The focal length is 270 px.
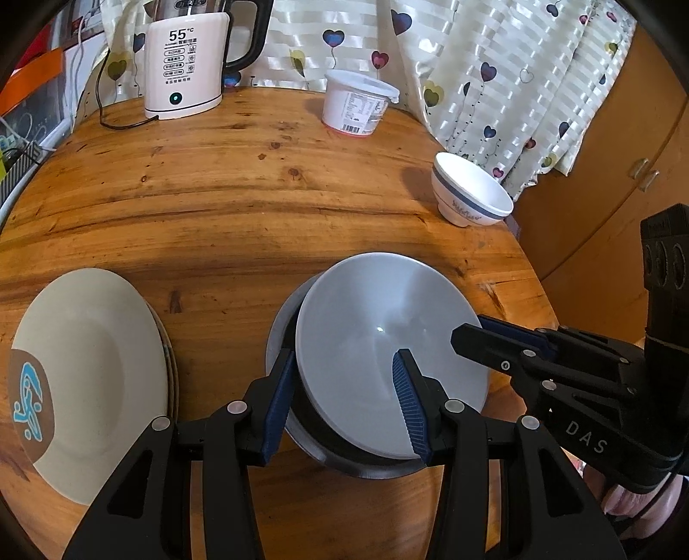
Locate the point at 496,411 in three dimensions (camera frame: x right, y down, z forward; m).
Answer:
(0.134, 0.107, 0.185)

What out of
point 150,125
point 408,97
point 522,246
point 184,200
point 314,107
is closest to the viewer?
point 184,200

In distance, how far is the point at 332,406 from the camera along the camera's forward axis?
10.5cm

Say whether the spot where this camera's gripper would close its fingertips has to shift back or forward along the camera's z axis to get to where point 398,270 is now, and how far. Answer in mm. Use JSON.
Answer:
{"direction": "forward", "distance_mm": 24}

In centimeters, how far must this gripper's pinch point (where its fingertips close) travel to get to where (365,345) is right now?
2.4

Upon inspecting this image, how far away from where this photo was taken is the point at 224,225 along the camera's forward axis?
208 millimetres

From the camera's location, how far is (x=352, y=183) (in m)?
0.287

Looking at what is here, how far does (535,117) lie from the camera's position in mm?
540

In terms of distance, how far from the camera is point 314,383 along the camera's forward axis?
10.5 cm

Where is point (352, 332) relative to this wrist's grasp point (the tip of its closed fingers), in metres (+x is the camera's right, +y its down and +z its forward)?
(0.006, -0.010, 0.017)

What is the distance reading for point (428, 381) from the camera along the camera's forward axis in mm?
90

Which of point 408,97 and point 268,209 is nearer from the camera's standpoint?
point 268,209

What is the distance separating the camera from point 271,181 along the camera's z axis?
254mm

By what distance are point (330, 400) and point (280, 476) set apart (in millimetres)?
73

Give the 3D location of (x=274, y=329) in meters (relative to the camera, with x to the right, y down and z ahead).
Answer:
(-0.034, 0.021, 0.131)

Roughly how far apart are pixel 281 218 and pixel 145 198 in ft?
0.481

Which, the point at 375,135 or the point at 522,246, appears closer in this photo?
the point at 375,135

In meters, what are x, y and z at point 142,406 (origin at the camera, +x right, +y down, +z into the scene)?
(-0.104, 0.061, 0.098)

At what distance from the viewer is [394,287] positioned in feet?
0.515

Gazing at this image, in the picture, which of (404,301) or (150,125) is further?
(150,125)

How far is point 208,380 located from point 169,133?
0.341m

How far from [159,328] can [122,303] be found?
3.2cm

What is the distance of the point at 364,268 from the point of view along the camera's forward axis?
0.148 metres

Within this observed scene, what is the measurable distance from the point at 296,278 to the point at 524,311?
0.263m

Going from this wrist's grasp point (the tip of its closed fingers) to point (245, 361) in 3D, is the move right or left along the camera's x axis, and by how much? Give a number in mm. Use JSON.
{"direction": "left", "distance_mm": 62}

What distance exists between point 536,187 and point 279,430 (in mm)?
1114

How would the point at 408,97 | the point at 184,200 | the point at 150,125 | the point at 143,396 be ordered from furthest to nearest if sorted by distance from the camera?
the point at 408,97 > the point at 150,125 > the point at 184,200 > the point at 143,396
